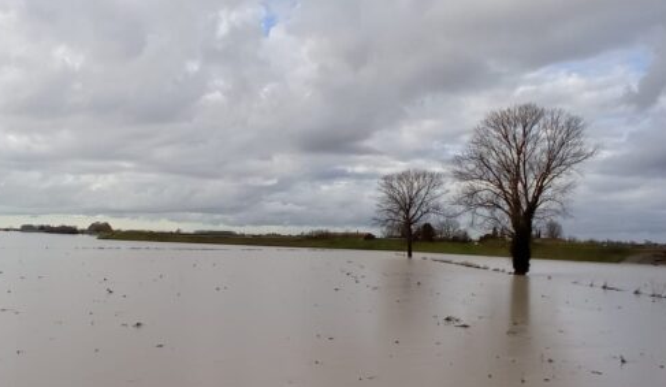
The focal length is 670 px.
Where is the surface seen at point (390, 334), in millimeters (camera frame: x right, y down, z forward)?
(1169, 2893, 13855)

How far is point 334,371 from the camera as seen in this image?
10070mm

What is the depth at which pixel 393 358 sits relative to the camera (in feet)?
36.8

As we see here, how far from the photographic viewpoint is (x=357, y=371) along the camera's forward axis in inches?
399

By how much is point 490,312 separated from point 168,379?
11.7 meters

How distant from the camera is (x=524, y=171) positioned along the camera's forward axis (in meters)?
37.4

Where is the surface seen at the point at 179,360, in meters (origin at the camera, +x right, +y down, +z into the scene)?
(-2.43, 2.65, 10.48)

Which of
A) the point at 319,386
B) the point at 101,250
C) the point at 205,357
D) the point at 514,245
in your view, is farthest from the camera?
the point at 101,250

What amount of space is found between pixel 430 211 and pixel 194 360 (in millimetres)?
58807

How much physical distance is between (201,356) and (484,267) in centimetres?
3759

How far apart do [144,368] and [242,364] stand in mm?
1486

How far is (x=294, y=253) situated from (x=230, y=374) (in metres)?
57.2

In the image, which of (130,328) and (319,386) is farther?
(130,328)

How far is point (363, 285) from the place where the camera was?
86.4ft

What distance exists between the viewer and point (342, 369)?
10180 mm

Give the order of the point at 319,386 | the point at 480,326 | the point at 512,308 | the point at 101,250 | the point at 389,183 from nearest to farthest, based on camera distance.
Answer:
1. the point at 319,386
2. the point at 480,326
3. the point at 512,308
4. the point at 101,250
5. the point at 389,183

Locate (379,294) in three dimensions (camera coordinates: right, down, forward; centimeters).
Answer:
(154, 339, 2251)

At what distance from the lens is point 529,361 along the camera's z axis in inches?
450

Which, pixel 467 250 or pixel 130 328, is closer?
pixel 130 328

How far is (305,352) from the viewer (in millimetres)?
11454

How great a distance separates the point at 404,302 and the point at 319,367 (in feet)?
33.3

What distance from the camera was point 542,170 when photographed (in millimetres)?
36914

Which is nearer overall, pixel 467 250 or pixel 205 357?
pixel 205 357
